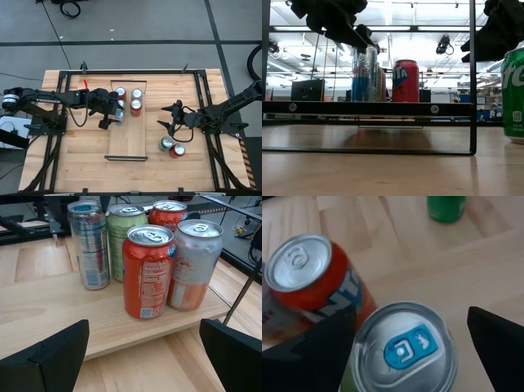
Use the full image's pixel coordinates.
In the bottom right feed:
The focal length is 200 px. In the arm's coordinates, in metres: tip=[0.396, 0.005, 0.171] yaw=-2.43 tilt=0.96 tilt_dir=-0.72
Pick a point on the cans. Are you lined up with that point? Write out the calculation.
Cans: at (404, 348)
Where the gripper would land if it went straight down: (414, 316)
Error right in the image ≈ -0.006 m
Error up in the image ≈ -0.017 m
Image right, in the arm's axes = (cos(yaw), sin(yaw)) = (cos(-2.43), sin(-2.43)) = (-0.757, -0.653)
Image up, in the arm's axes = (-sin(yaw), cos(yaw)) = (0.653, -0.757)
Move = error right × image right + error up × image up = -0.006 × (-0.757, -0.653) + (-0.017) × (0.653, -0.757) = (-0.007, 0.017) m
New position = tip + move = (0.396, 0.005) + (-0.007, 0.017) = (0.389, 0.022) m
Distance to move = √((-0.007)² + 0.017²) = 0.018 m
Lined up (within 0.02 m)? 0.018 < 0.02, so yes
